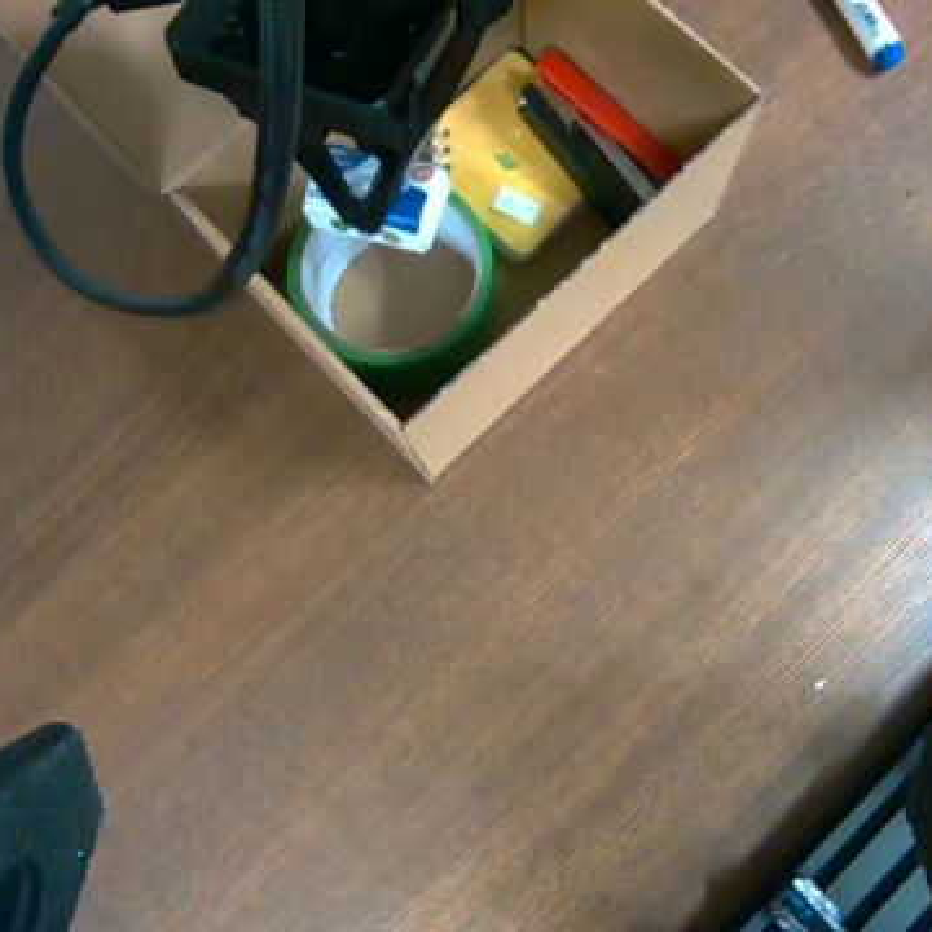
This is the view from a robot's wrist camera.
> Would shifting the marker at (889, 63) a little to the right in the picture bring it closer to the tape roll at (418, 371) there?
No
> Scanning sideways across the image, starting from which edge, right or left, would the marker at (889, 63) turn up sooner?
Right
